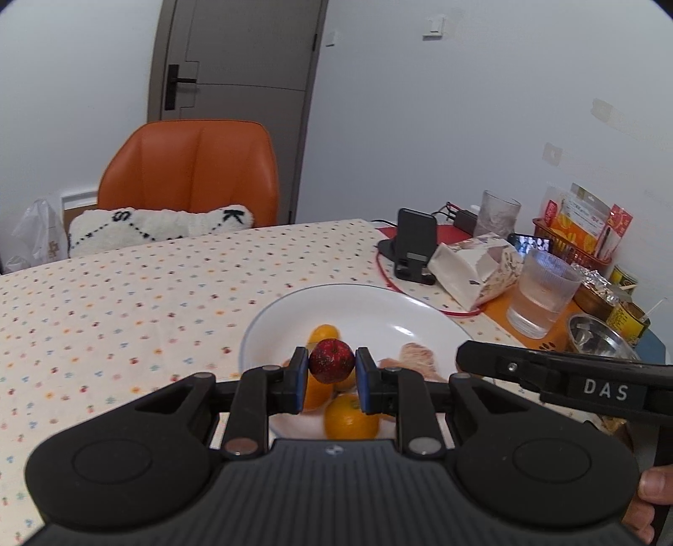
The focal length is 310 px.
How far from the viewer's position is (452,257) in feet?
1.263

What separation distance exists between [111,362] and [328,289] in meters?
0.223

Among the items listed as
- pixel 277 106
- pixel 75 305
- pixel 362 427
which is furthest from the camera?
pixel 277 106

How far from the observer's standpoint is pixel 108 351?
0.756 feet

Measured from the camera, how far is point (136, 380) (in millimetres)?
215

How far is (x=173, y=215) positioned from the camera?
2.070ft

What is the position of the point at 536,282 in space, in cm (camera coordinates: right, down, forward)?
(25.4, 0.2, 33.6)

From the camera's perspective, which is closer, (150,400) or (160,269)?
(150,400)

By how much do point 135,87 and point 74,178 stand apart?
21.30 inches

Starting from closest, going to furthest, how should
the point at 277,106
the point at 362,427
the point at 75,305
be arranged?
the point at 362,427 < the point at 75,305 < the point at 277,106

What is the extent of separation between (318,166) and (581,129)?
1315 millimetres

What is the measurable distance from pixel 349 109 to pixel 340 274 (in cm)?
120.4

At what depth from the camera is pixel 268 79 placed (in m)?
1.385

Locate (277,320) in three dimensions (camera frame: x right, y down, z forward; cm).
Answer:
(-4.9, 3.4, 26.7)

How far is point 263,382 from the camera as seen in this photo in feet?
0.304

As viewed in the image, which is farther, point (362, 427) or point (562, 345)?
point (562, 345)

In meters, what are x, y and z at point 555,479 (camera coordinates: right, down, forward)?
(0.043, 0.039, 0.040)

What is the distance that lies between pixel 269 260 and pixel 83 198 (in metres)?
1.441

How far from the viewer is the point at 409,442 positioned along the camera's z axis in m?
0.062

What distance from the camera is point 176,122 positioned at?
26.29 inches

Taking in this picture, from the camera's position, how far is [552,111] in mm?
589

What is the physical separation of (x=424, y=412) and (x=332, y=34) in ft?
5.970

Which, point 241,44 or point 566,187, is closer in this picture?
point 566,187
